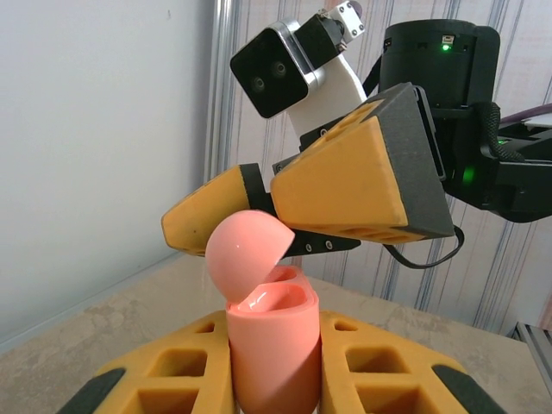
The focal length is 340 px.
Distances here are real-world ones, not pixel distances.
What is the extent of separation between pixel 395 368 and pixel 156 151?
77.1cm

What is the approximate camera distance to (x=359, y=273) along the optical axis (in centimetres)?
77.8

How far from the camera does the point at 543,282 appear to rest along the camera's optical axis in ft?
2.074

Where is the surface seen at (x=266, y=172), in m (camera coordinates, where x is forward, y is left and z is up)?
(0.823, 0.014, 0.080)

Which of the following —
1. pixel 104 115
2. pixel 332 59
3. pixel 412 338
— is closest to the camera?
pixel 332 59

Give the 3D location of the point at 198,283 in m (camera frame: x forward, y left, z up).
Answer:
(0.682, 0.150, -0.159)

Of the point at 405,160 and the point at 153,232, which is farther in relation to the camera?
the point at 153,232

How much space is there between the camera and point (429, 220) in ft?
0.368

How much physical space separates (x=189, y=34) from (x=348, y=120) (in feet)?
2.526

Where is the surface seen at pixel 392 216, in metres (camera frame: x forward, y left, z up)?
(0.101, -0.036, -0.003)

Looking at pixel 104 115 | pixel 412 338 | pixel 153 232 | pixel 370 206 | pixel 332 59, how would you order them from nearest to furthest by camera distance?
pixel 370 206, pixel 332 59, pixel 412 338, pixel 104 115, pixel 153 232

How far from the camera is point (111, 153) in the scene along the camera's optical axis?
0.656 m

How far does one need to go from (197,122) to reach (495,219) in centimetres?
70.9

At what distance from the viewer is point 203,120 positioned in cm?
88.7

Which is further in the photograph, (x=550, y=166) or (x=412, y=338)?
(x=412, y=338)

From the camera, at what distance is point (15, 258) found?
53.7 centimetres

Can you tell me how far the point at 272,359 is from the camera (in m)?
0.067

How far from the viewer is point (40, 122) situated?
0.522 m

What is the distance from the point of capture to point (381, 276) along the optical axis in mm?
758

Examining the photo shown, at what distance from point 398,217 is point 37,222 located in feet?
2.056

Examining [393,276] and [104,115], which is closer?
[104,115]

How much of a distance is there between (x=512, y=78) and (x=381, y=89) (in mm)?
527

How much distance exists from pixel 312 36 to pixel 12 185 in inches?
21.21
